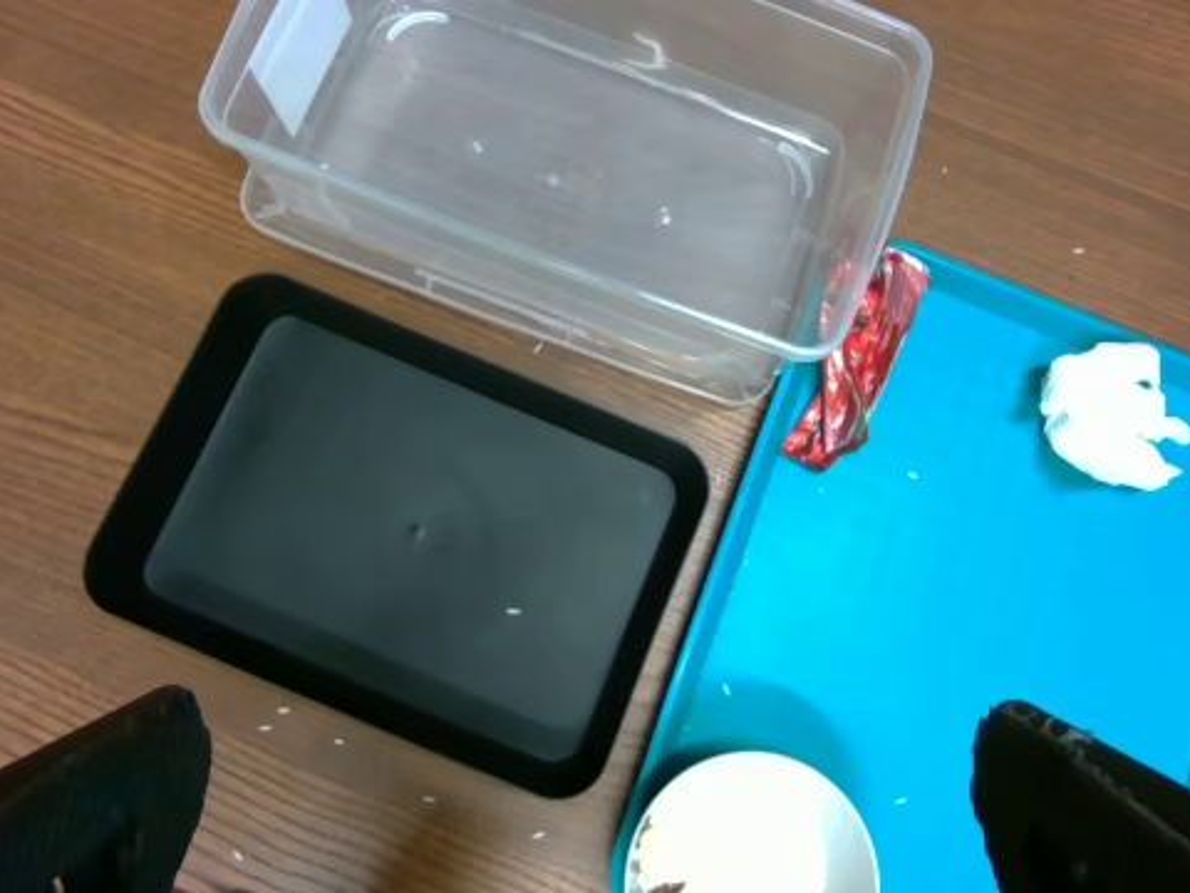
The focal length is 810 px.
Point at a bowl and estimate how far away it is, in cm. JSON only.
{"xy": [749, 827], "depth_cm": 40.4}
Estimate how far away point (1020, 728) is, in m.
0.087
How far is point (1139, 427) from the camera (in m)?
0.439
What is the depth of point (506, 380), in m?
0.444
